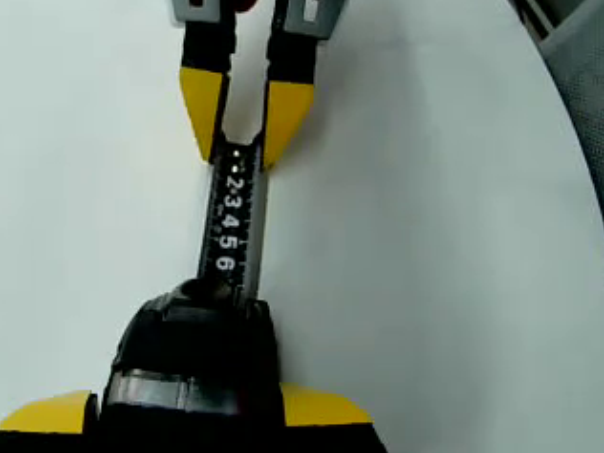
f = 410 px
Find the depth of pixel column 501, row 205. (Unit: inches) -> Its depth is about 8.8 in.
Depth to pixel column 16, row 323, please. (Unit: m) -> Estimated at 0.156 m.
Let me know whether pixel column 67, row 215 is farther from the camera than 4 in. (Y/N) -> Y
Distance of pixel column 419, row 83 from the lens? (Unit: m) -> Close to 0.256 m.
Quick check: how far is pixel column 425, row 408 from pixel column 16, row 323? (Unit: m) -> Approximately 0.199 m.
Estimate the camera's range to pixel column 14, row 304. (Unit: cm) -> I'd say 15.9 cm.
